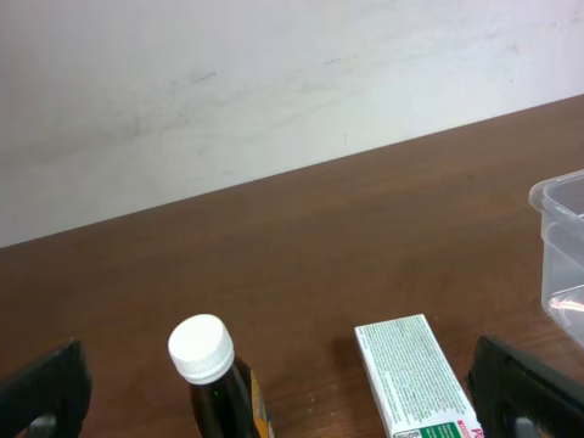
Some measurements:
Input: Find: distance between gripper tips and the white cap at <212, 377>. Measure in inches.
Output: 3.6
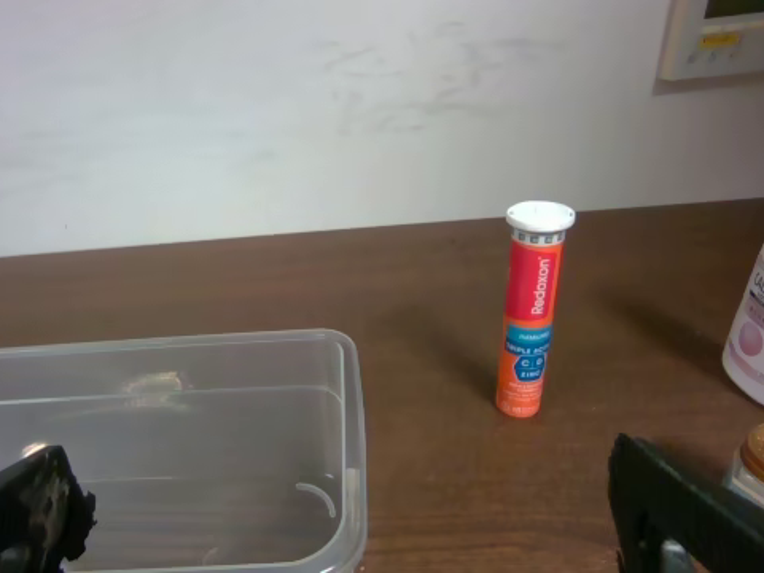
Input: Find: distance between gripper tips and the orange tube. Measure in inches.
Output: 9.2
